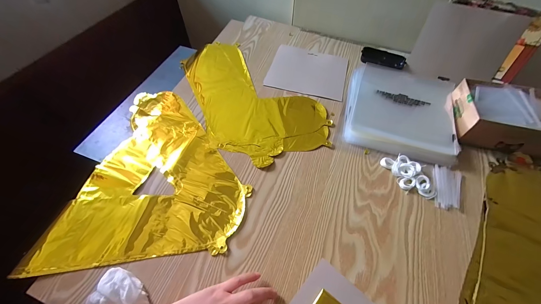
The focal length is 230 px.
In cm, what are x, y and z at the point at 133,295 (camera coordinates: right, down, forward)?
(-18.6, 19.5, 31.9)

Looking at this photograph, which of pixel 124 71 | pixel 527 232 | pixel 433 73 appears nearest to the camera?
pixel 527 232

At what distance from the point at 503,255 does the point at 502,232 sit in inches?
1.58

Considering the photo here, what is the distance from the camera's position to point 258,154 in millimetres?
472

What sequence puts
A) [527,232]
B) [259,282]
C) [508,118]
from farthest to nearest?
[508,118]
[527,232]
[259,282]

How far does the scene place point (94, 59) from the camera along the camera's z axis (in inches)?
35.63

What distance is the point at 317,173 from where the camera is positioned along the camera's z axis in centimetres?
45.1

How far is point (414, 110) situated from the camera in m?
0.517

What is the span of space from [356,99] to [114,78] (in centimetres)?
103.5

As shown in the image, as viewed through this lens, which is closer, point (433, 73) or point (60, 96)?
point (433, 73)

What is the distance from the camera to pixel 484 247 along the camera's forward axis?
38.0 centimetres

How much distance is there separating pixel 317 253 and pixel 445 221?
23.5 centimetres

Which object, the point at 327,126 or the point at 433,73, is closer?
the point at 327,126

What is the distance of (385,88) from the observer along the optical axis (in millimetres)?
550

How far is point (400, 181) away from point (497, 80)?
16.00 inches

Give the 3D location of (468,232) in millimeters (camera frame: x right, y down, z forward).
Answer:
(334, 136, 396)

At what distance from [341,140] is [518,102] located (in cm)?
35.3

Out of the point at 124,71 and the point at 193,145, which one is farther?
the point at 124,71

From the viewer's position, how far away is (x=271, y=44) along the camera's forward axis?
680 millimetres

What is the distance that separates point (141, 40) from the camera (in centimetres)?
110.7

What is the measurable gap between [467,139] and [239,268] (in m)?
0.505

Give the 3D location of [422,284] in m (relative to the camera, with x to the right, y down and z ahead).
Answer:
(0.227, 0.199, 0.351)

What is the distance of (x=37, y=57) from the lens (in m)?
0.664
